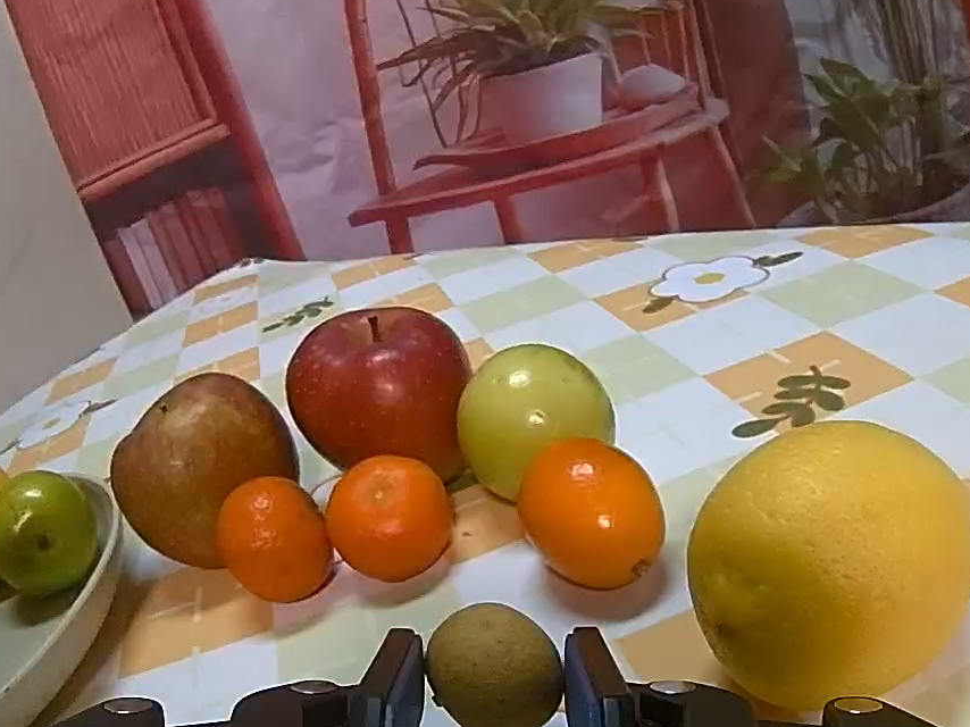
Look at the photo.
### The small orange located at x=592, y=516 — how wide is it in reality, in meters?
about 0.035 m

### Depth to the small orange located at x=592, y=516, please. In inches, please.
about 8.5 in

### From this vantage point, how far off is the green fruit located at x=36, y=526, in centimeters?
about 28.6 cm

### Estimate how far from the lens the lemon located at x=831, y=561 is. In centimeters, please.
about 14.3 cm

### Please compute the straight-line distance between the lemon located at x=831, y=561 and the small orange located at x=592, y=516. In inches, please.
about 3.2 in

